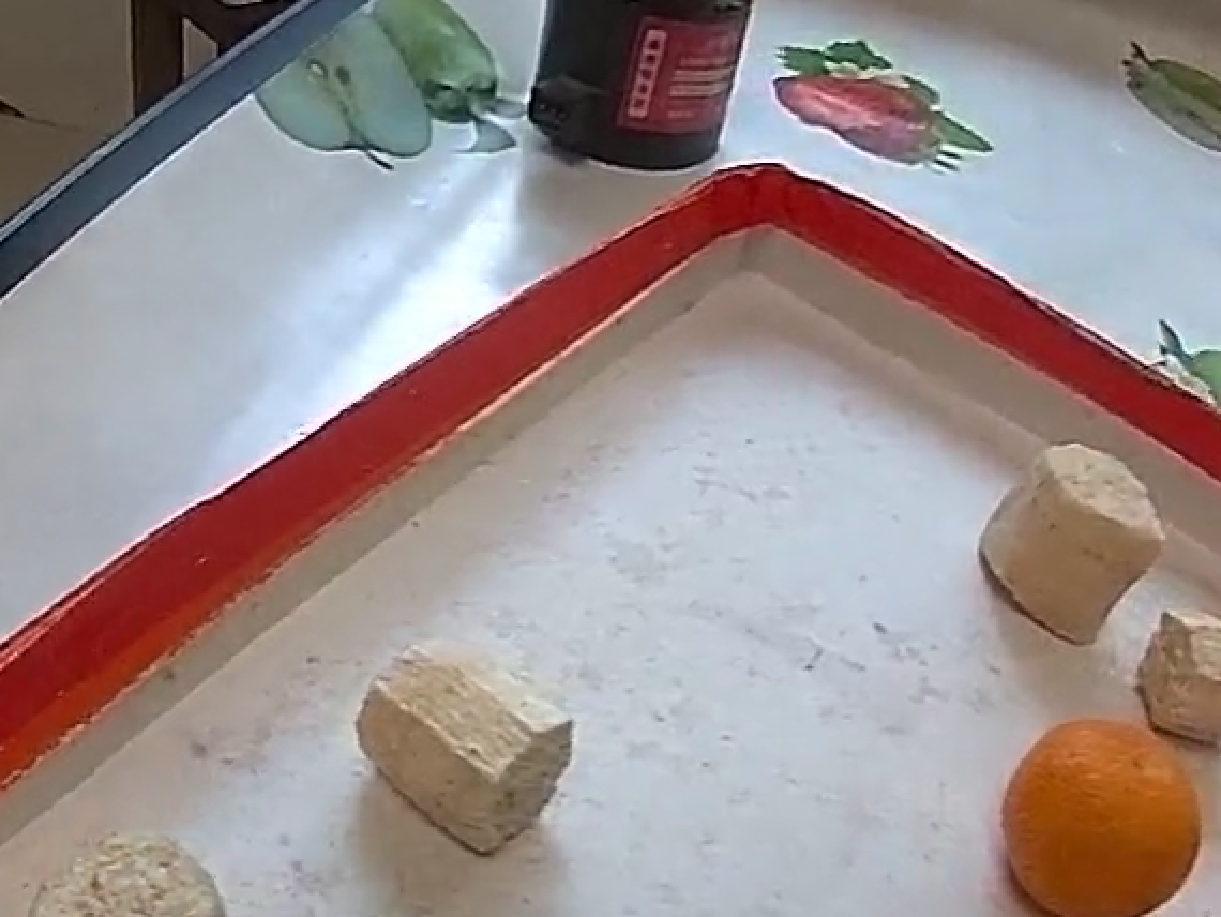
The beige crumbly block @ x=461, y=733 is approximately 3.2 cm in width.
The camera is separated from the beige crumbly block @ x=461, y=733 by 19.5 cm.
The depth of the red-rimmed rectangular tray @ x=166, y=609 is 20.8 cm.
